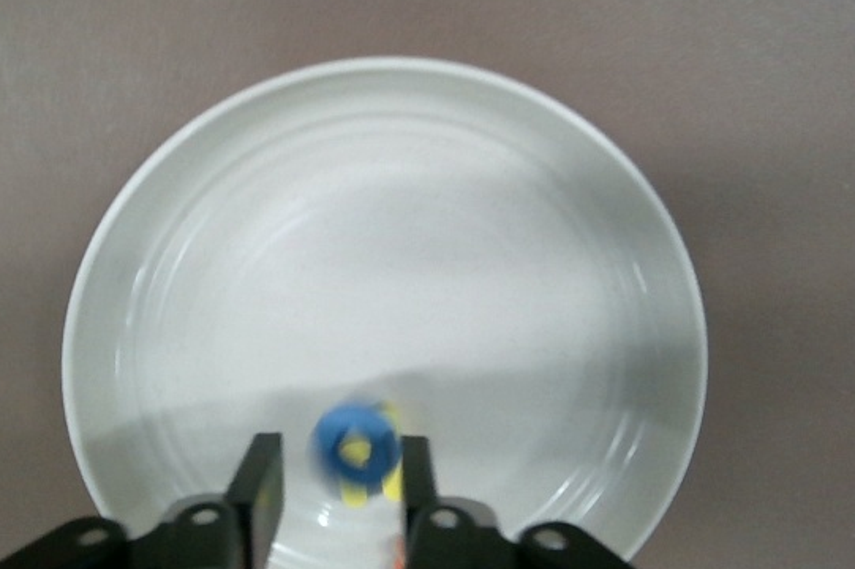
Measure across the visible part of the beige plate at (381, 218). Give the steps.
Real span ~ 19.5 cm
Edges: (67, 422), (686, 254)
Span in the image = sqrt((686 - 67)**2 + (422 - 254)**2) = 641 px
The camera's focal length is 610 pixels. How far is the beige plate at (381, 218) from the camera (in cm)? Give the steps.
Depth = focal length * real span / span in the image = 610 * 19.5 / 641 = 18.6 cm
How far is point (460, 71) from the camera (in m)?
0.17
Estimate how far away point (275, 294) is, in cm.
20.3
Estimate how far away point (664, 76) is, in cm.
19.9
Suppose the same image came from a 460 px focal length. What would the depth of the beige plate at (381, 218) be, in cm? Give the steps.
Depth = focal length * real span / span in the image = 460 * 19.5 / 641 = 14.0 cm
